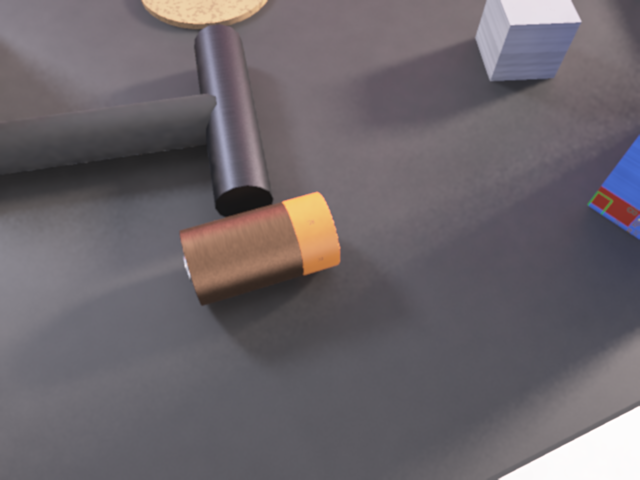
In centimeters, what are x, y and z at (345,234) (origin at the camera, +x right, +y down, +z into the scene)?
(1.2, -0.3, 25.8)

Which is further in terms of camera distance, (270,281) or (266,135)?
(266,135)

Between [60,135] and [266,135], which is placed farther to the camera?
[266,135]

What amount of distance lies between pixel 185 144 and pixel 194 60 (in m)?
0.07

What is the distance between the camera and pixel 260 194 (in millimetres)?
247

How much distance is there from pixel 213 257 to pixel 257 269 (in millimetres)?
18

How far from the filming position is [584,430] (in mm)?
214

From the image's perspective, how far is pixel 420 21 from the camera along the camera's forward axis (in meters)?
0.34

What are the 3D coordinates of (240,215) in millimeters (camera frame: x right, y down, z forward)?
(-33, -10, 228)

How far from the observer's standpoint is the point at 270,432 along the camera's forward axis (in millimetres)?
211

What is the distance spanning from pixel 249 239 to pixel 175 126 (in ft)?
0.27

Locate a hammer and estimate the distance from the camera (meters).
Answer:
(163, 129), 0.264 meters

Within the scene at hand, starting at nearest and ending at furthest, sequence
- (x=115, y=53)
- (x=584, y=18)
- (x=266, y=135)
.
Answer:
1. (x=266, y=135)
2. (x=115, y=53)
3. (x=584, y=18)

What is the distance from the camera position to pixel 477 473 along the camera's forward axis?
205 millimetres

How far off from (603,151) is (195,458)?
0.811 ft

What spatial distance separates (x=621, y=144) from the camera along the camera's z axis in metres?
0.29

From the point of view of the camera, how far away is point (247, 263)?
0.22m

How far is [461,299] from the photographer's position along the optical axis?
242 millimetres
